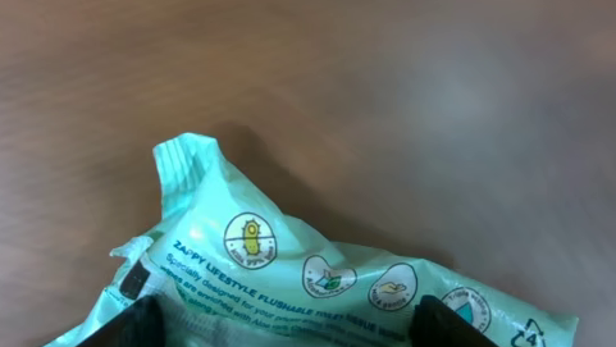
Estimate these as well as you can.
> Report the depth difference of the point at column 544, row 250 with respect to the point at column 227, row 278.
2.4 inches
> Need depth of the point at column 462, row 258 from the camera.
5.5 inches
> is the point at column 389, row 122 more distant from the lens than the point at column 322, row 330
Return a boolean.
True
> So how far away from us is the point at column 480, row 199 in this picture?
5.5 inches
